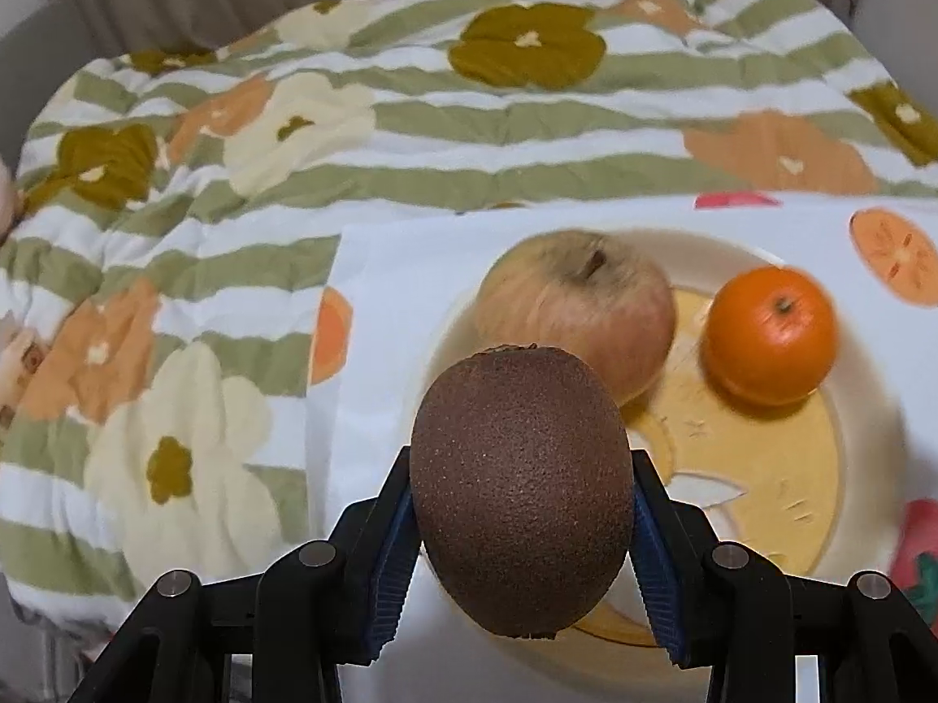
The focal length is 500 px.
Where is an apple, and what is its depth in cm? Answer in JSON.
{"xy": [575, 311], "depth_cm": 15.6}
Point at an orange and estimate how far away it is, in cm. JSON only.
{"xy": [770, 333], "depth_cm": 17.4}
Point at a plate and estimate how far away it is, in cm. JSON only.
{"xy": [866, 405], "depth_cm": 17.7}
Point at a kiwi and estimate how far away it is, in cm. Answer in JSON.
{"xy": [521, 490], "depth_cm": 8.9}
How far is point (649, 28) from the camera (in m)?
0.689
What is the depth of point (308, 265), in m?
0.533
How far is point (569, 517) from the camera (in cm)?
8.8
